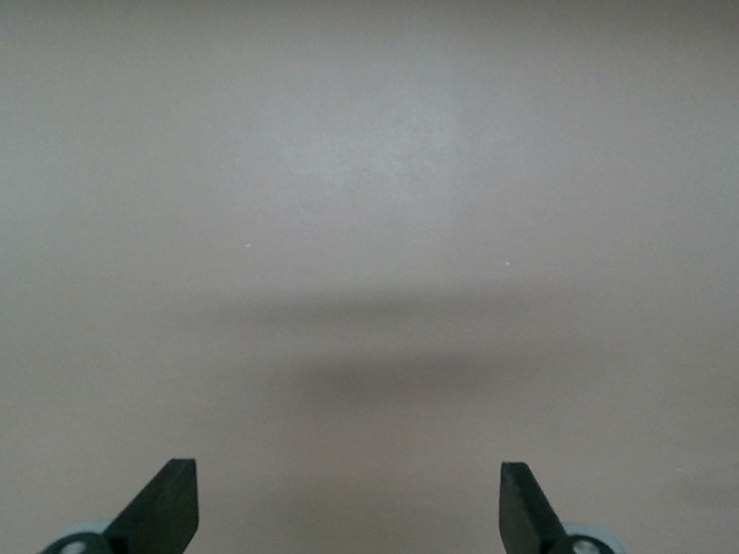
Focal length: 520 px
From the lens, pixel (169, 32) is about 528 mm away.
The depth of pixel (714, 189) is 534 mm.
Pixel (429, 461) has a depth from the camera of 580 mm.
The distance of pixel (238, 11) from pixel (169, 32) is about 74 mm.
The vector from pixel (616, 501) to pixel (429, 461) has a length of 221 mm.
Seen from the camera, pixel (238, 11) lies at a depth of 523 mm.
In this image, the depth of pixel (616, 501) is roughly 581 mm.
